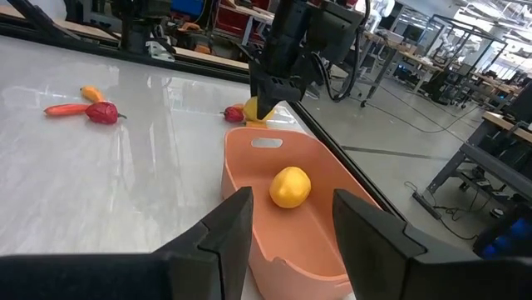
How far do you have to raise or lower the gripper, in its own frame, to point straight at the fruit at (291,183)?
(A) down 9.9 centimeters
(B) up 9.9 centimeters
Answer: (A) down 9.9 centimeters
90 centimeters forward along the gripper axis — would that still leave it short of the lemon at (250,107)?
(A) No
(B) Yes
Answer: (A) No
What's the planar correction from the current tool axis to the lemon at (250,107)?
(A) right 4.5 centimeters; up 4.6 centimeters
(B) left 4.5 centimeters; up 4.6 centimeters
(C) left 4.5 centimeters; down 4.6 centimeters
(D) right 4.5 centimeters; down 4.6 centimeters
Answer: (C) left 4.5 centimeters; down 4.6 centimeters
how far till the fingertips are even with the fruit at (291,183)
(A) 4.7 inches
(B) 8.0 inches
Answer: (B) 8.0 inches
